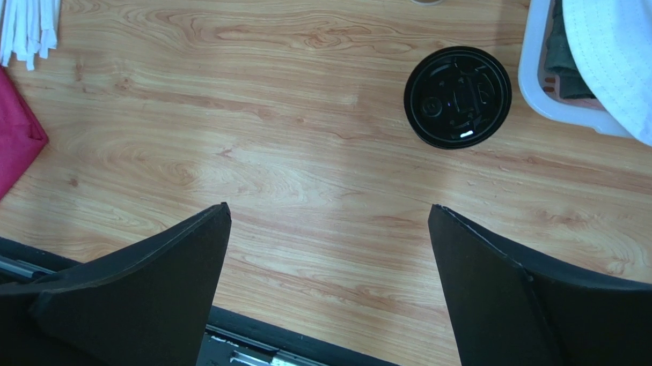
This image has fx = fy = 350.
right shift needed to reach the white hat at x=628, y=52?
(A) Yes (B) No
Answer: A
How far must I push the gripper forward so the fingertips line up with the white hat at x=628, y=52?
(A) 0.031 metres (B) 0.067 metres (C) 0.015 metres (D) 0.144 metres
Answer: D
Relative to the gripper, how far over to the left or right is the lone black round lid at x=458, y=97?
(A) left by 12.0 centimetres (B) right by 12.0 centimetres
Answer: B
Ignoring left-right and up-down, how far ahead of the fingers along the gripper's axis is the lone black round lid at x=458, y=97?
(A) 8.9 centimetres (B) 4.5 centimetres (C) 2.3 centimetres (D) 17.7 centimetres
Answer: D
